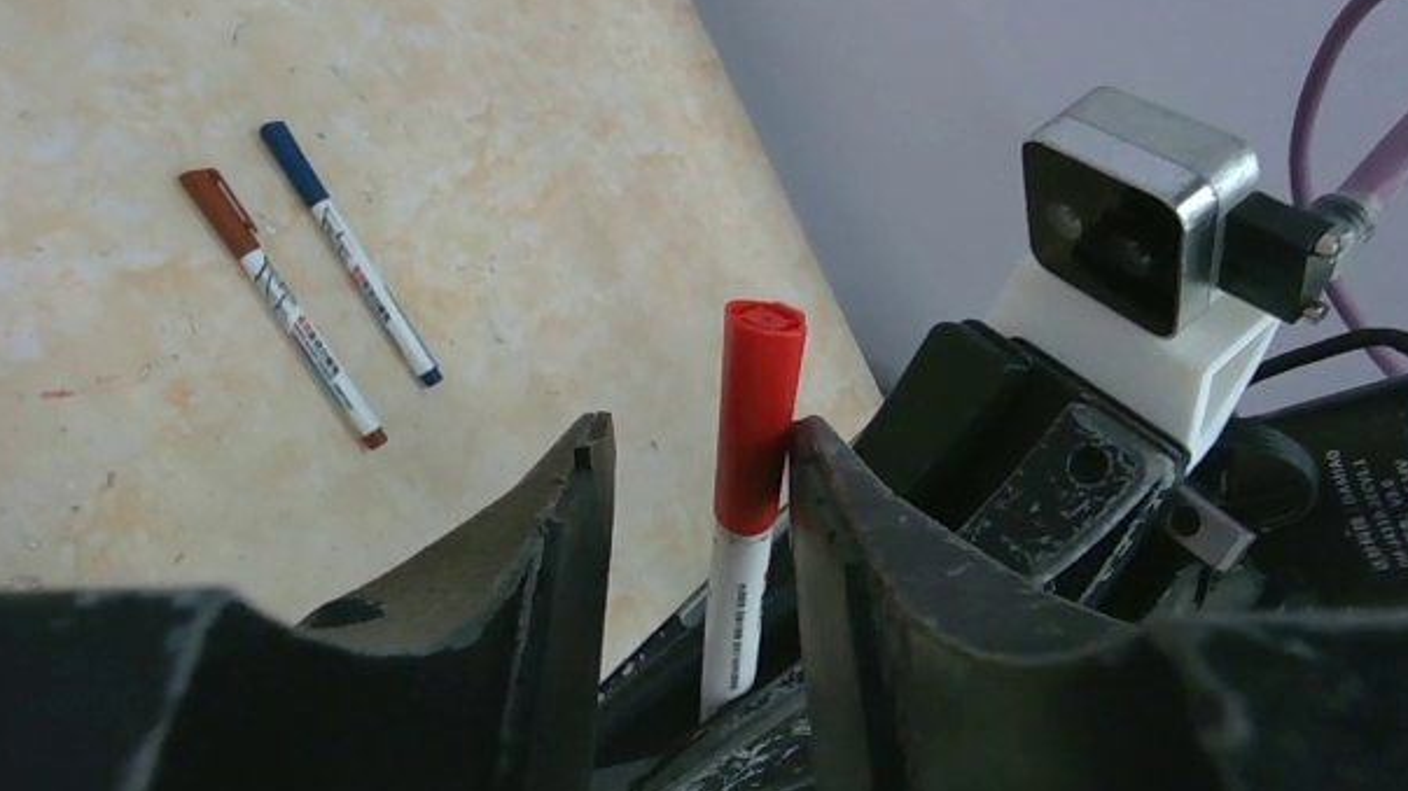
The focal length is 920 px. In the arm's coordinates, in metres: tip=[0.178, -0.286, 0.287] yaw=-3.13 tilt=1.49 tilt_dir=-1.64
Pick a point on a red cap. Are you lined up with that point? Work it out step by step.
Red cap: at (762, 332)
Spot straight below the gripper: (704, 438)
Error right in the picture: about -0.013 m, after correcting for the viewing angle (in raw pixels, the point is right of the landing spot)
Error up in the picture: about 0.003 m
Picture right, in the arm's axes = (cos(yaw), sin(yaw)) = (cos(-3.13), sin(-3.13)) = (-1.000, -0.012)
Picture up, in the arm's axes = (-sin(yaw), cos(yaw)) = (0.012, -1.000)
Move = error right * picture right + error up * picture up = -0.013 * (-1.000, -0.012) + 0.003 * (0.012, -1.000) = (0.013, -0.003) m
Target = tip + move = (0.178, -0.286) + (0.013, -0.003) = (0.191, -0.289) m
Distance to move = sqrt(0.013^2 + (-0.003)^2) = 0.013 m
Lined up (within 0.02 m)? 0.013 < 0.02, so yes
